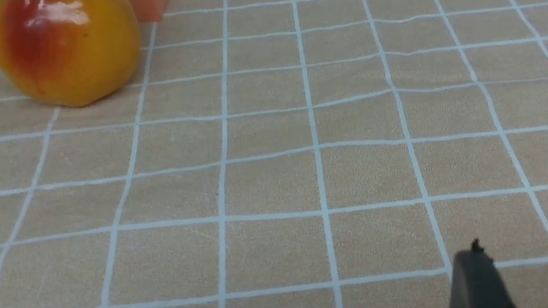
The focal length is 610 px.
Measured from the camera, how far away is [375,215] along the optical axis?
27.9 cm

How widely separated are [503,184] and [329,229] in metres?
0.087

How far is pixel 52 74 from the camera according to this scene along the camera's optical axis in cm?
33.4

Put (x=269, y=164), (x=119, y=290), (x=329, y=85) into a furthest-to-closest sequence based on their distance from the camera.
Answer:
(x=329, y=85) > (x=269, y=164) > (x=119, y=290)

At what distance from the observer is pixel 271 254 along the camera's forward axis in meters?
0.269

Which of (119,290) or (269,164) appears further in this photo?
(269,164)

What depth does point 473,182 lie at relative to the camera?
0.287m

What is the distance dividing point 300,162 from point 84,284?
116mm

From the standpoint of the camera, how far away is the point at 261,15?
42.0 cm

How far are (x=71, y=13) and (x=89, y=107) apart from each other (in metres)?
0.060

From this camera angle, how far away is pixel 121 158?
0.326 m

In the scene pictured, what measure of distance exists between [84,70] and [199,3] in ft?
0.424

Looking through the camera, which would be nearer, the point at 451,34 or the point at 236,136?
the point at 236,136

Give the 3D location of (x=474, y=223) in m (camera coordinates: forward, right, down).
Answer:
(0.270, 0.090, 0.031)

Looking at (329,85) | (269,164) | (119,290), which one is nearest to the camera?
(119,290)

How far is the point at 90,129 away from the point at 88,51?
0.044m

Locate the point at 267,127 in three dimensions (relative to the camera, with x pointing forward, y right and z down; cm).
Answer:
(33.3, -0.4, -1.5)

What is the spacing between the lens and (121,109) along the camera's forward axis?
357 millimetres

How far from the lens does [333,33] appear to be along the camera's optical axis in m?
0.396

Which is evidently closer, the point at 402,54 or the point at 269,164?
the point at 269,164

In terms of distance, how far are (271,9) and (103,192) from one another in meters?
0.187

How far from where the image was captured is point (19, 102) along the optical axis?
37.0 centimetres

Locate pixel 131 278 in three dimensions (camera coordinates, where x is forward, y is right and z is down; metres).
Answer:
(0.268, -0.062, 0.054)
